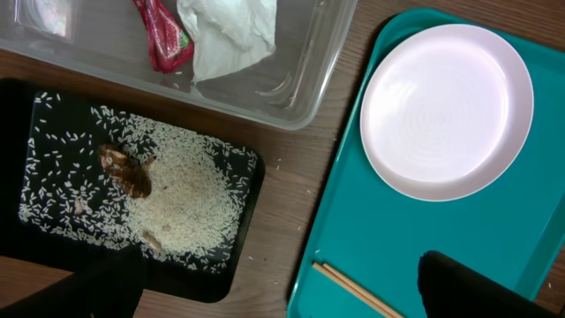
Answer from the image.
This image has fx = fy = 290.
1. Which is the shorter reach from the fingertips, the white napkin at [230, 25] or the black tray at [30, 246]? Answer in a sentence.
Between the white napkin and the black tray, the end effector is closest to the white napkin.
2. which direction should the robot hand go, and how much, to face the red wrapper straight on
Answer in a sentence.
The gripper is lined up with the red wrapper once it moves 10.8 cm to the left and 5.0 cm up.
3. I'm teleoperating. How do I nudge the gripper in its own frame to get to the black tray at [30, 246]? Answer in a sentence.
The fingertips will meet the black tray at [30, 246] after a gripper-frame move of 29.3 cm to the left, 16.2 cm down and 18.0 cm forward.
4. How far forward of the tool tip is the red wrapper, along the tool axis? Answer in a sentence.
Counting only the direction the gripper points, the red wrapper is ahead of the jaw tips by 22.6 cm.
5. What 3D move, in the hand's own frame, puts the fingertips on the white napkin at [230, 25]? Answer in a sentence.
In gripper coordinates, the offset from the fingertips to the white napkin at [230, 25] is 4.8 cm to the left, 6.8 cm up and 22.1 cm forward.
